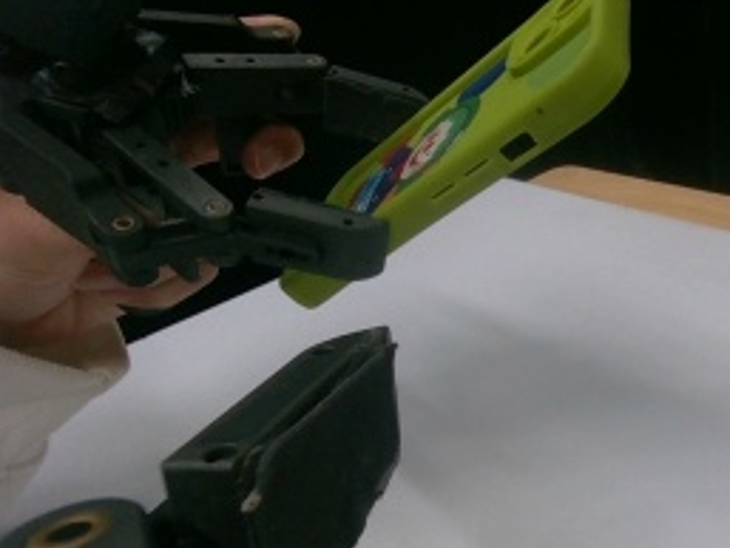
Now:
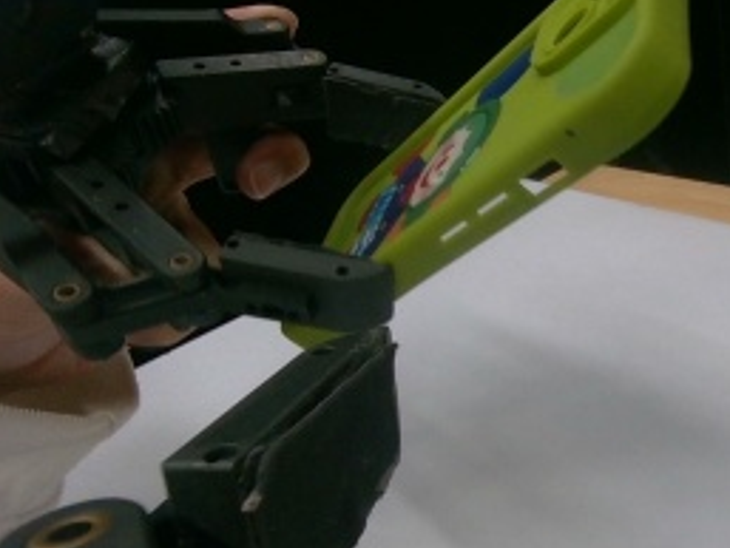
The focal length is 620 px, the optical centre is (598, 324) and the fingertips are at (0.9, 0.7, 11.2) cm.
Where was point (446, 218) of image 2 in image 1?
[435, 183]
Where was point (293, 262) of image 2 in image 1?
[308, 213]
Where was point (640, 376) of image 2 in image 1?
[623, 363]
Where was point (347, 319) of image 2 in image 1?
[349, 266]
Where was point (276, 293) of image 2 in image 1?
[292, 239]
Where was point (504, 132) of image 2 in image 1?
[483, 119]
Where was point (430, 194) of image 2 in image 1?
[419, 169]
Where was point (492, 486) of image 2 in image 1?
[485, 463]
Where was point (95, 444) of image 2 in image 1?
[87, 400]
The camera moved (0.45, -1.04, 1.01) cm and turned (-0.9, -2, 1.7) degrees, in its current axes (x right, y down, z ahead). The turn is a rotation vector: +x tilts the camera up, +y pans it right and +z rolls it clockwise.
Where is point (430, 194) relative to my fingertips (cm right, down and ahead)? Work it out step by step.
Same point in image 1: (419, 169)
Lens distortion: small
With the camera's turn undone = (419, 169) rotated by (0.9, 2, -1.7) degrees = (437, 165)
Shift in y = 165 - 194 = -29 px
Pixels from centre = 165 - 324 = -159 px
Depth = (focal length * move down - pixels from centre * move ahead) / shift = (620 * (-1.04) - (-159) * 1.01) / (-29) = (-644.8 - (-160.59)) / (-29) = -484.21 / (-29) = 16.7 cm
Right of the camera = (x - centre x) * depth / focal length = (430 - 598) * 16.7 / 620 = -4.5 cm
Down from the camera = (y - centre y) * depth / focal length = (194 - 324) * 16.7 / 620 = -3.5 cm
Offset = (right, down, depth) - fingertips = (-4.5, -3.5, 16.7) - (0.9, 0.7, 11.2) = (-5.4, -4.2, 5.5) cm
Between the fingers? no
